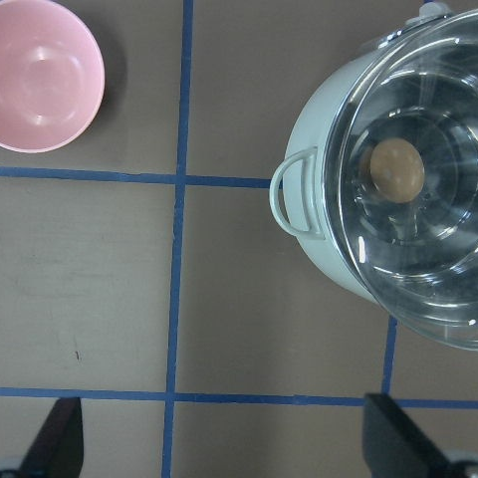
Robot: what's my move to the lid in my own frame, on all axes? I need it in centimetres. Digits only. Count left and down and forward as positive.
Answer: [-20.7, -12.0, 29.0]
